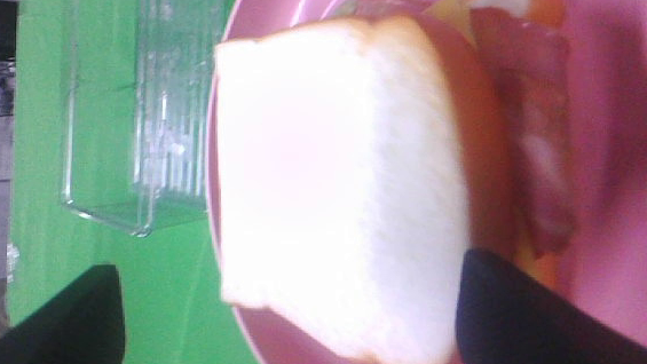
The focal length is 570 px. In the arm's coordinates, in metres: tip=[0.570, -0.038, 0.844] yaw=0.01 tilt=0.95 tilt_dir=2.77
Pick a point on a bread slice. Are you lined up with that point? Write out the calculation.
Bread slice: pixel (363, 164)
Where the gripper would land if lowered straight down: (410, 266)
Gap right in the image ≈ -0.017 m
Gap up in the image ≈ 0.025 m
Image right, in the arm's axes = (cos(yaw), sin(yaw)) = (cos(0.01), sin(0.01)) = (1.000, 0.010)
Image up, in the arm's axes = (-sin(yaw), cos(yaw)) = (-0.010, 1.000)
Move = gap right × image right + gap up × image up = -0.017 × (1.000, 0.010) + 0.025 × (-0.010, 1.000) = (-0.017, 0.025) m
Goal = tip + move = (0.570, -0.038) + (-0.017, 0.025) = (0.553, -0.013) m
Length of the move = √((-0.017)² + 0.025²) = 0.030 m
Lined up (within 0.02 m)? 0.030 ≥ 0.02, so no
